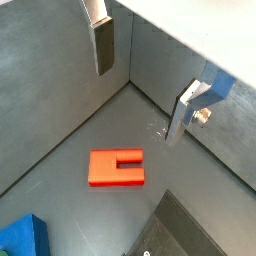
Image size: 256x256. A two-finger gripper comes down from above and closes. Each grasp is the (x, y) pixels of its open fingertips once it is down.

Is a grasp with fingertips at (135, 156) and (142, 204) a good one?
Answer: No

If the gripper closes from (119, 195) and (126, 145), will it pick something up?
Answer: Yes

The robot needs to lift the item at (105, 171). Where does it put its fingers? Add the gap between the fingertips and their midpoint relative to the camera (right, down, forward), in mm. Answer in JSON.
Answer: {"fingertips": [[116, 193], [117, 147]], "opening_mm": 72, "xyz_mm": [-16, 58, 302]}

